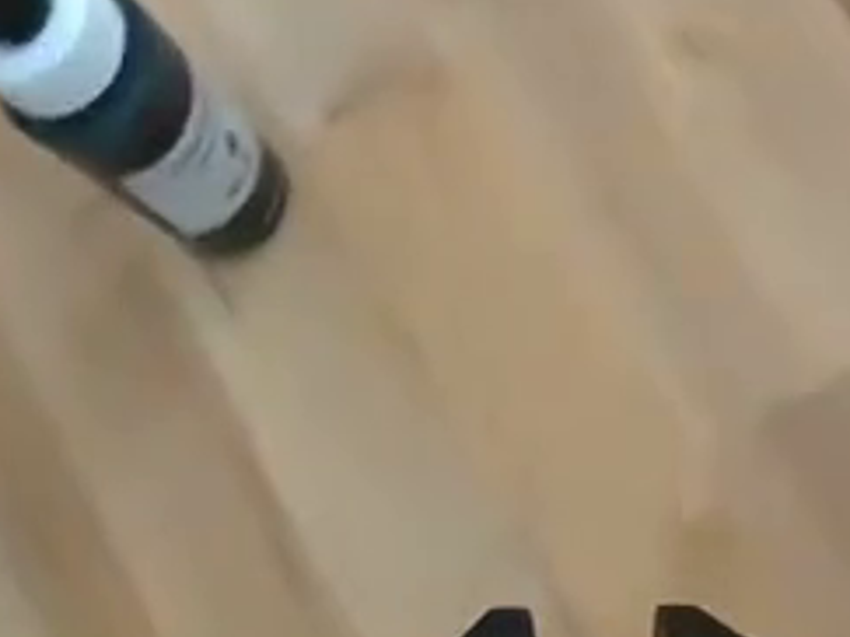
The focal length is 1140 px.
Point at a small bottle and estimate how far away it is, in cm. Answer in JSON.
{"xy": [61, 40], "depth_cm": 19.9}
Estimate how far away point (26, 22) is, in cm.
19.7
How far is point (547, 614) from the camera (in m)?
0.27
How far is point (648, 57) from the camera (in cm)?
27.7
